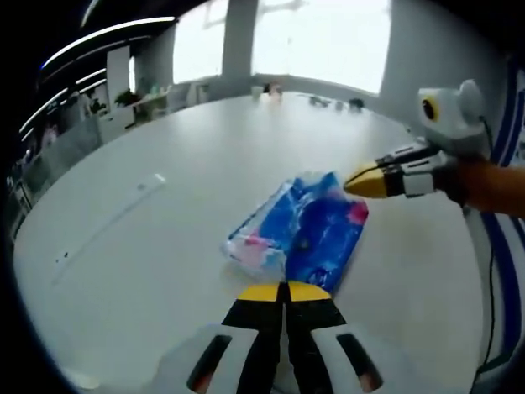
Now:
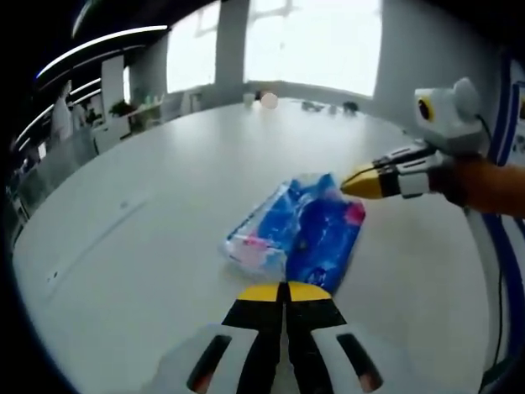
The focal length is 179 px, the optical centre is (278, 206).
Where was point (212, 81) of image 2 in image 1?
[220, 73]
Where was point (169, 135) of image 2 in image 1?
[174, 126]
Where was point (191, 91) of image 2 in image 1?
[197, 82]
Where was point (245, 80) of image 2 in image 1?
[253, 72]
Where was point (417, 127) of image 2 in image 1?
[420, 126]
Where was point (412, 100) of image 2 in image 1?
[416, 99]
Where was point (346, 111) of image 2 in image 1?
[352, 107]
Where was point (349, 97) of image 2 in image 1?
[356, 93]
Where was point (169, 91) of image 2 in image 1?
[175, 81]
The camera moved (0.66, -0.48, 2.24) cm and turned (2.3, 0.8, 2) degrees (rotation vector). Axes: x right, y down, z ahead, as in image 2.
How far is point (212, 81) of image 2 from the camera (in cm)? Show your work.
Same point in image 1: (220, 73)
Lens distortion: too large to triangulate
Estimated depth: about 227.2 cm
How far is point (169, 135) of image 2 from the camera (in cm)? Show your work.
Same point in image 1: (174, 126)
Lens distortion: too large to triangulate
Estimated depth: about 50.2 cm
